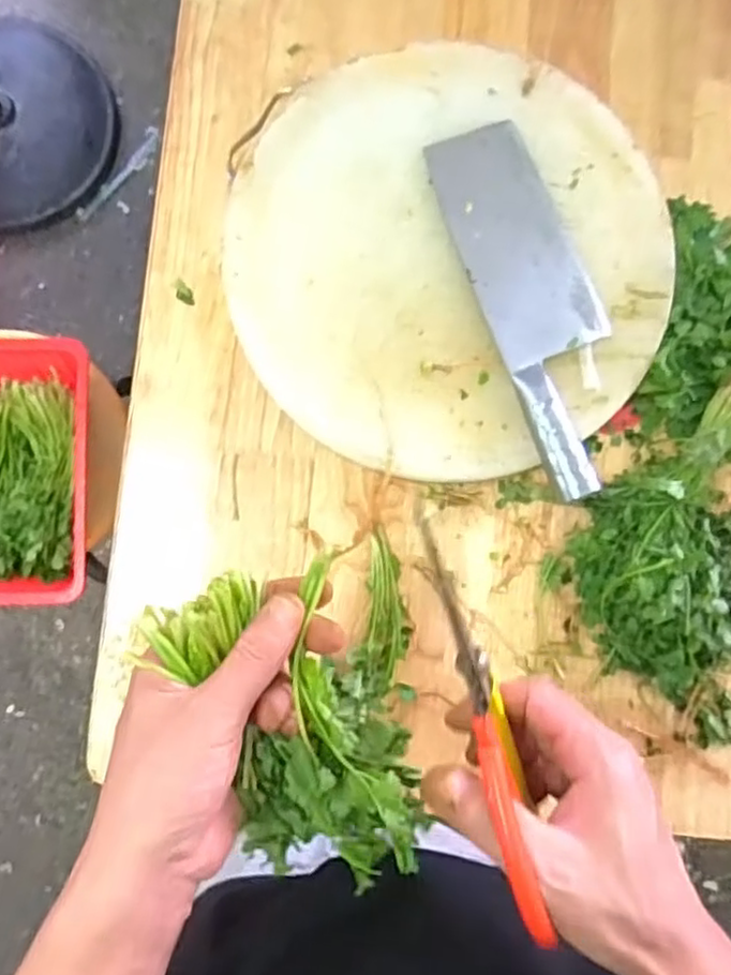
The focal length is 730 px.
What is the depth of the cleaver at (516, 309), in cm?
59.2
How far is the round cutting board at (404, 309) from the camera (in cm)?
61.7
